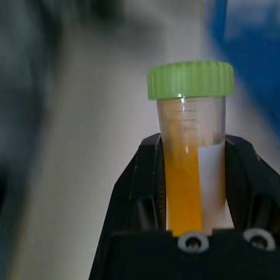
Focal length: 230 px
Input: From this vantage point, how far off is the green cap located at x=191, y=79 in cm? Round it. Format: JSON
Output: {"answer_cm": 8}
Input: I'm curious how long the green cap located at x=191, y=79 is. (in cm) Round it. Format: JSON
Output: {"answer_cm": 3}
